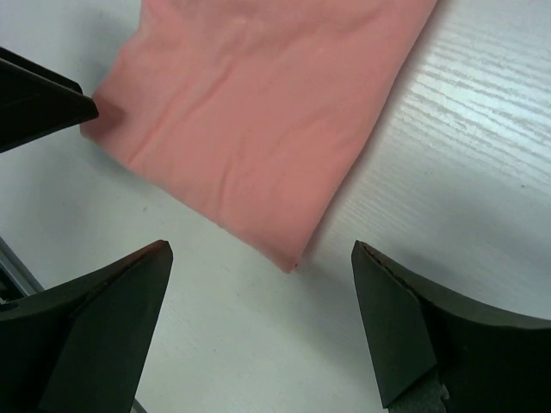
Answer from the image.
In this image, which is closer: the spot at pixel x=195, y=195 or the spot at pixel x=199, y=336? Answer: spot at pixel x=195, y=195
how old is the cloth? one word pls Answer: Unknown
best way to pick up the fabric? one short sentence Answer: Pinch a corner or edge gently and lift slowly so it doesn't slip.
Is the separation between the spot at pixel x=397, y=373 and the camera under 20 cm? True or false? Answer: true
Which one is less deep in the scene, the spot located at x=250, y=112 or the spot at pixel x=83, y=62? Answer: spot located at x=250, y=112
Depth reading at the spot at pixel x=263, y=358 (cm)? Number only. Answer: 26.9
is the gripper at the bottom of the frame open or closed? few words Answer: open, jaws apart
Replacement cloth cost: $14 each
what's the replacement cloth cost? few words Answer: $14 each
